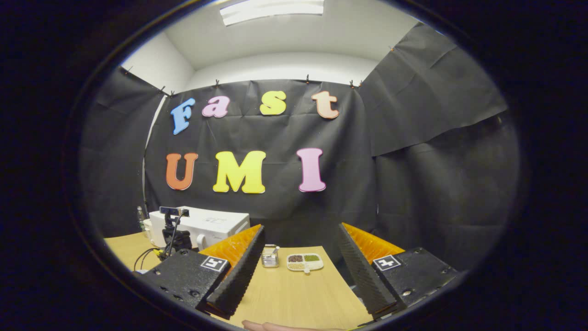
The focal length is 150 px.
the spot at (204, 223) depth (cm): 44
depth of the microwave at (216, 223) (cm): 47
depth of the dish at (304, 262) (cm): 53
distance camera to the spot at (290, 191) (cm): 87
